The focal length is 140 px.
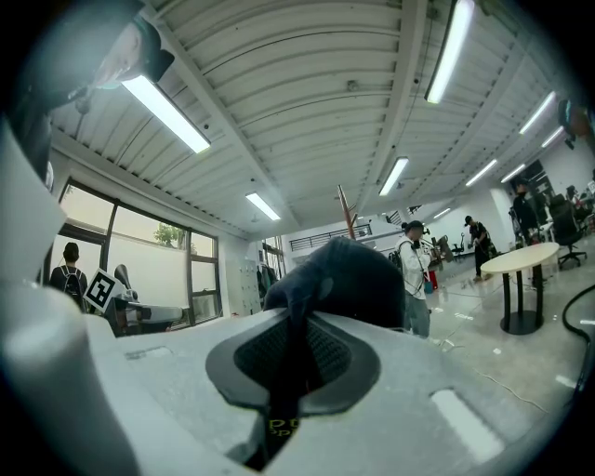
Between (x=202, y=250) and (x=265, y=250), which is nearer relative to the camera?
(x=202, y=250)

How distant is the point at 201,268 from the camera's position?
296.2 centimetres

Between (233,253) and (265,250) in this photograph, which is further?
(265,250)

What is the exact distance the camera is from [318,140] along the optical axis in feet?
5.78

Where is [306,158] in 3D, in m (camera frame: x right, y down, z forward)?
(0.104, -1.283, 2.063)

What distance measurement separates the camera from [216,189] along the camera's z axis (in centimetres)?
231.1

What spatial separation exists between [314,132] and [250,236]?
3.88m

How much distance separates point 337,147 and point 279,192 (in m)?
1.36

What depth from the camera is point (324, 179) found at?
8.765 feet

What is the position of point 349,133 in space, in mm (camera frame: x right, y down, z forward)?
(700, -1501, 1667)

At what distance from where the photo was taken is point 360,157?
215.2 centimetres

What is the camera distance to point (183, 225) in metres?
2.66

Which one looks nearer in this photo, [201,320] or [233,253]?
[201,320]

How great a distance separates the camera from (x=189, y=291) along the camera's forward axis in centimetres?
245.0

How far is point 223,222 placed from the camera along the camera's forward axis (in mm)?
3586

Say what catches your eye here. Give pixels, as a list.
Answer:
- rounded dark crown [346,280]

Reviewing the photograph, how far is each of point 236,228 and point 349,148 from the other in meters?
3.68

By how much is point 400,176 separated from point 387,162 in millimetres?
698
